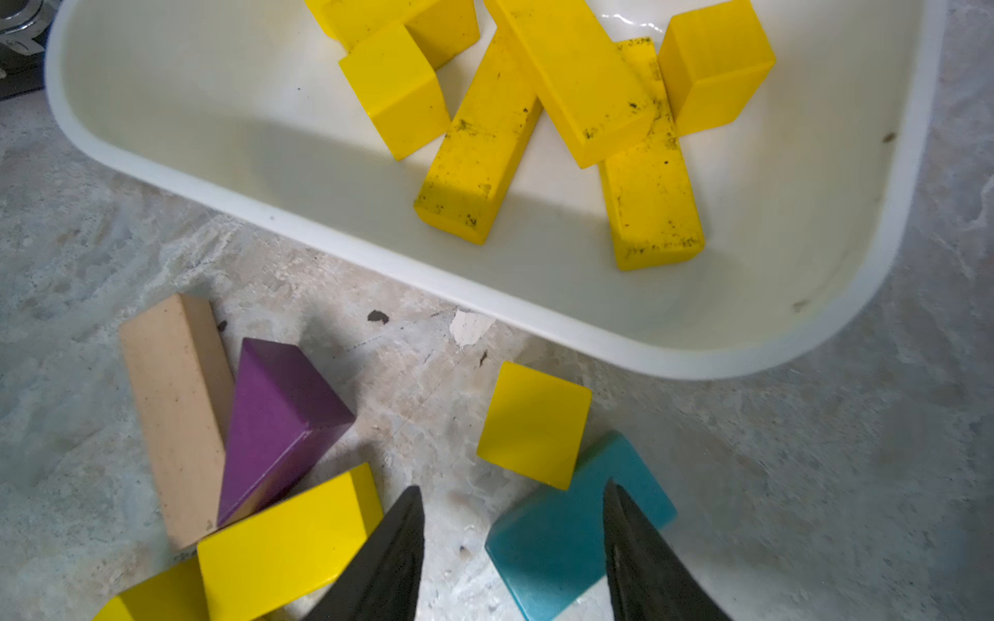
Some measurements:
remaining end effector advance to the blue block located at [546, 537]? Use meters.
About 0.010 m.
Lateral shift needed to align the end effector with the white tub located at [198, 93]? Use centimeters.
Left by 12.8 cm.
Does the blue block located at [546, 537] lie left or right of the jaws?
Right.
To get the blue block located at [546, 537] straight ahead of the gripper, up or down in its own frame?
Down.
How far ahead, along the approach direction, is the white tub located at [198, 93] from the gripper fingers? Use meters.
About 0.101 m.
